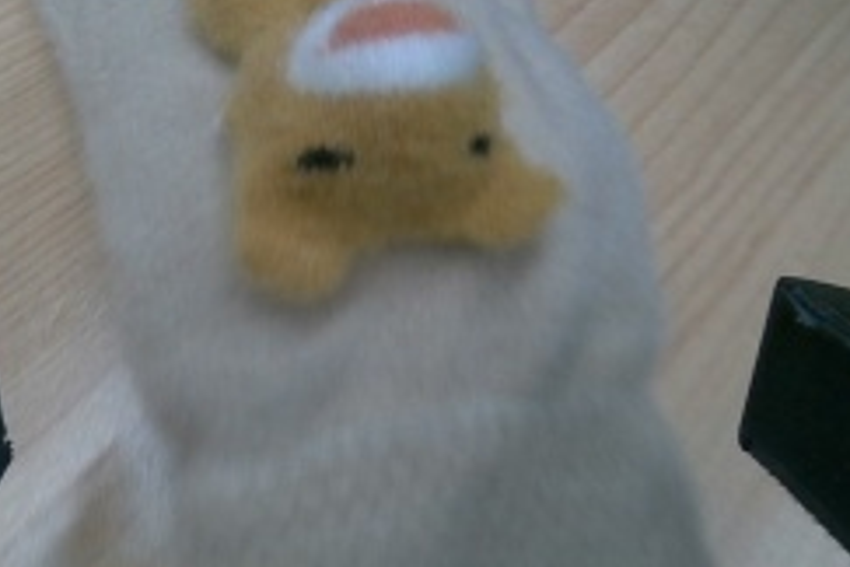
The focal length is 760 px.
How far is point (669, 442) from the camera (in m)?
0.140
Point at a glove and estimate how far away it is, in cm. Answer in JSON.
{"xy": [404, 425], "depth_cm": 11.3}
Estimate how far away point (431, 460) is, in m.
0.110
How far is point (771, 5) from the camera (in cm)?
18.9
